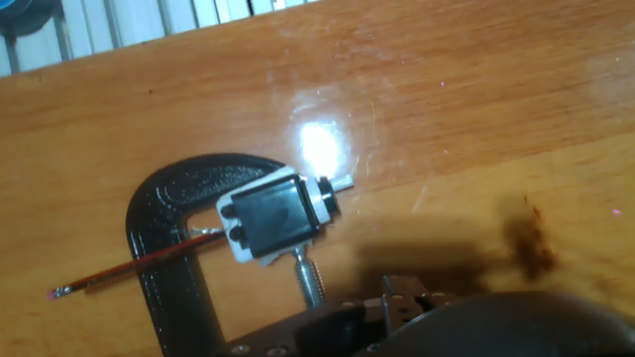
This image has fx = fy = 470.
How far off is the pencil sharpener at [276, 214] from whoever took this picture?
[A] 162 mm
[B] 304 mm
[B] 304 mm

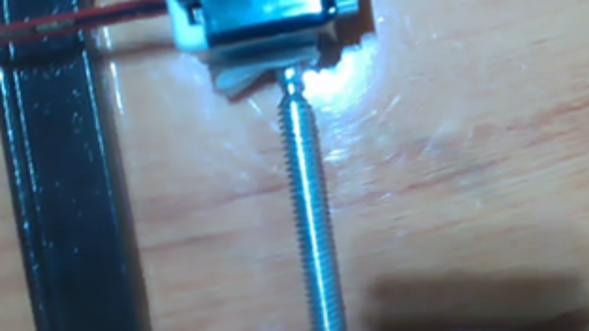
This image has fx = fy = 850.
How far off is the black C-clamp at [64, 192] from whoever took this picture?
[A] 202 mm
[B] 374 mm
[B] 374 mm

